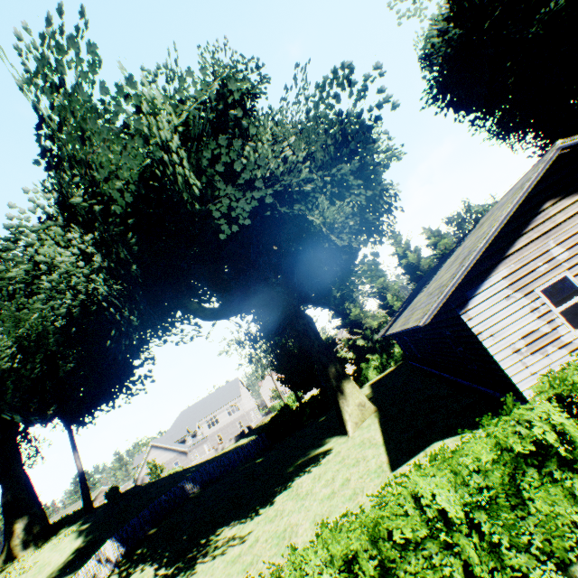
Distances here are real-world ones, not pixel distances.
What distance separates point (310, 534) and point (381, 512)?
596 cm

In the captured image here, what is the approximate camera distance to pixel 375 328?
35.1 m

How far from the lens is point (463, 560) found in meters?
4.31

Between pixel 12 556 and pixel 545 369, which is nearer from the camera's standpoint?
pixel 545 369

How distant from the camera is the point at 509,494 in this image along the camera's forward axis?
4.13 meters

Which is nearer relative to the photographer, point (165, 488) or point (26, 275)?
point (26, 275)

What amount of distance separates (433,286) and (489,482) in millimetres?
8686

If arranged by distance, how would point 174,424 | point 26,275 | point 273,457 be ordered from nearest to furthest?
point 26,275
point 273,457
point 174,424

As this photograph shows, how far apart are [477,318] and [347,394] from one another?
11060mm

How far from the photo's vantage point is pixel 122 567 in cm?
1523

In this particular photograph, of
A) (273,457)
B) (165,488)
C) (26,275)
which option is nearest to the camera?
(26,275)

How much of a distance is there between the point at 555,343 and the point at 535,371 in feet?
3.22

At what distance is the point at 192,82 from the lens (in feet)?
33.3

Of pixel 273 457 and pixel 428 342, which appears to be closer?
pixel 428 342

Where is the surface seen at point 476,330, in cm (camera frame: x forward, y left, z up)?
(863, -560, -125)

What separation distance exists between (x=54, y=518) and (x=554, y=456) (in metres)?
92.6

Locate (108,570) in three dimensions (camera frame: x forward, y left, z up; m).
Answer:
(14.79, 9.22, -14.40)

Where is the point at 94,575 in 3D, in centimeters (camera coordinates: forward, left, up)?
(1399, 942, -1388)

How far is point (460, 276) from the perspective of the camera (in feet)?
28.0

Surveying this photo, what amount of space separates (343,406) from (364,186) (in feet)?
44.8

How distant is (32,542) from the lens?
24594 millimetres

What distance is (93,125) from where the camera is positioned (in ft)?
26.2

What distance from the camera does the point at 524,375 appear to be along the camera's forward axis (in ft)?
26.8
